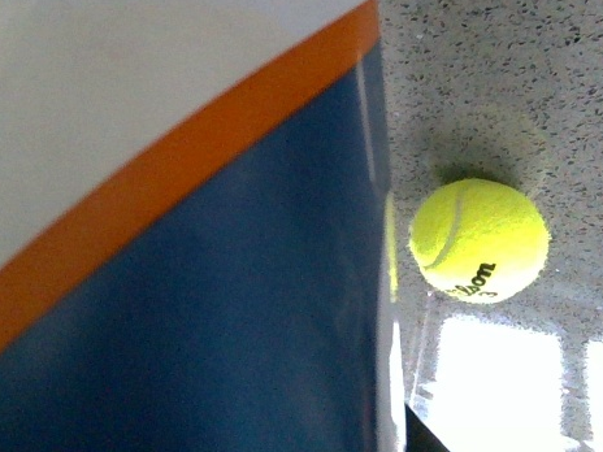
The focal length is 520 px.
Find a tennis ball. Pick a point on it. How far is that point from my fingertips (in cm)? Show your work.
Where the fingertips would meet: at (272, 309), depth ≈ 10.2 cm
Tennis ball: at (480, 237), depth ≈ 25.7 cm
Forward = object depth - fingertip depth = 25.7 - 10.2 = 15.5 cm
Right of the fingertips ≈ 11.8 cm
Down from the fingertips ≈ -0.3 cm
Distance = √(forward² + right² + down²) = √(15.5² + 11.8² + (-0.3)²) = 19.5 cm
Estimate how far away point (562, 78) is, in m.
0.234
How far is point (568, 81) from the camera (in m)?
0.233
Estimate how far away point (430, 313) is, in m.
0.407
